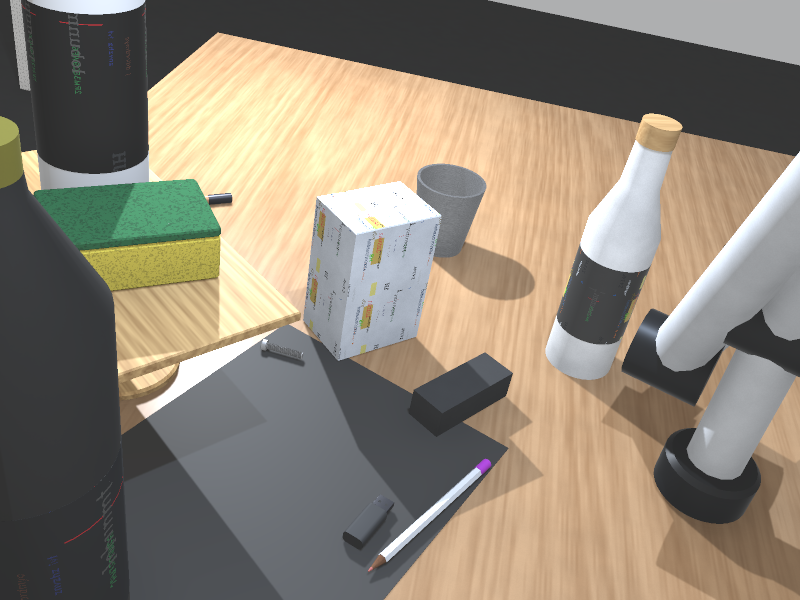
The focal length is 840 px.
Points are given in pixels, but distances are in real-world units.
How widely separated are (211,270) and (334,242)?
12.8 cm

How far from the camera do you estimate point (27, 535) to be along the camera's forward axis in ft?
1.178

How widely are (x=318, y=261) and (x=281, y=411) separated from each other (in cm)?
12.8

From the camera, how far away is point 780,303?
0.511 m

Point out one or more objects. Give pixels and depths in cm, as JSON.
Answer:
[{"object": "box", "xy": [369, 267], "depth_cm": 66.2}, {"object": "bolt", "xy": [280, 349], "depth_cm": 69.7}]

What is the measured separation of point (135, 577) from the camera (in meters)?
0.513

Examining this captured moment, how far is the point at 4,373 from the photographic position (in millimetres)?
308

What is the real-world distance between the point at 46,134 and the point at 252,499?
0.930ft

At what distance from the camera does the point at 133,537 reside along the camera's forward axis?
53.6cm

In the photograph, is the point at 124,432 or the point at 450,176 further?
the point at 450,176

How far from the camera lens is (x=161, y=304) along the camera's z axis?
0.538 metres

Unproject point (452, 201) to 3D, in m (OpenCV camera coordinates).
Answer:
(0.051, -0.096, 0.815)

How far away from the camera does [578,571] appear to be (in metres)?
0.569

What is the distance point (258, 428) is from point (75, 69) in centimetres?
27.9

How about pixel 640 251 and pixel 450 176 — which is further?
pixel 450 176

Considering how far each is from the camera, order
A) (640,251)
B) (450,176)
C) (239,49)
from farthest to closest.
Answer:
(239,49) → (450,176) → (640,251)

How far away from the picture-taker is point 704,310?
54.6 cm

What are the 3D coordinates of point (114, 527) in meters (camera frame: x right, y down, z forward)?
(-0.137, 0.110, 0.405)
